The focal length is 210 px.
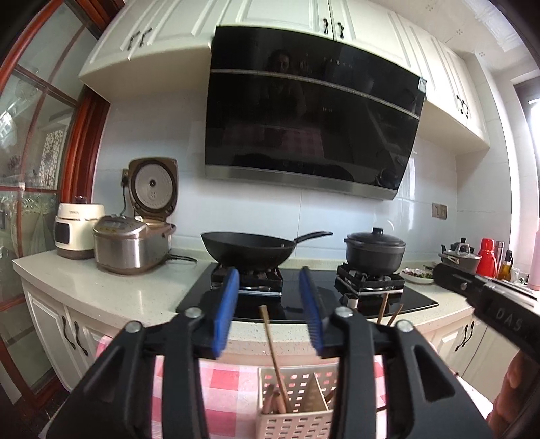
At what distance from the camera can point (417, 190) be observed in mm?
1021

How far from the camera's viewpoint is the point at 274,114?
0.703 meters

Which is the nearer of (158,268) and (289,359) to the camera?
(289,359)

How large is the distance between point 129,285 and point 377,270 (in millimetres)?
790

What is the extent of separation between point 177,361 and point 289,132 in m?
0.799

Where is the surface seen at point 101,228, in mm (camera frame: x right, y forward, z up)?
(-553, 523, -20)

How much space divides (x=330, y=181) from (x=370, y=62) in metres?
0.554

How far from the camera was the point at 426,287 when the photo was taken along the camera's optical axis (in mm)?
672

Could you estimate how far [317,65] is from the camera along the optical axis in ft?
1.934

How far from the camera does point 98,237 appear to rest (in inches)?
20.29

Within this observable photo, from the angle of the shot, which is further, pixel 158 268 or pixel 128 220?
pixel 158 268

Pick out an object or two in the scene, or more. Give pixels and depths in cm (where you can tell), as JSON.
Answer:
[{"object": "white perforated utensil basket", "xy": [297, 415]}, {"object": "black wok", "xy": [250, 248], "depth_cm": 53.6}, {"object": "pink-and-white checked cloth", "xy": [223, 385], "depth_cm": 31.2}, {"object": "lidded black pot", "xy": [375, 252], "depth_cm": 61.5}]

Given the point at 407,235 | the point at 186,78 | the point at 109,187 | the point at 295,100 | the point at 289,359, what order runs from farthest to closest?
the point at 407,235 → the point at 109,187 → the point at 186,78 → the point at 295,100 → the point at 289,359

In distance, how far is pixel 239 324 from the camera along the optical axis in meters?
0.418

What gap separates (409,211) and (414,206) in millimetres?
57

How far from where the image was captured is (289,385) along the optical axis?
0.731 feet

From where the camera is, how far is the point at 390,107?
66.3cm

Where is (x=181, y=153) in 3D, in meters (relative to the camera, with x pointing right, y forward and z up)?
(-0.423, 0.905, 0.330)
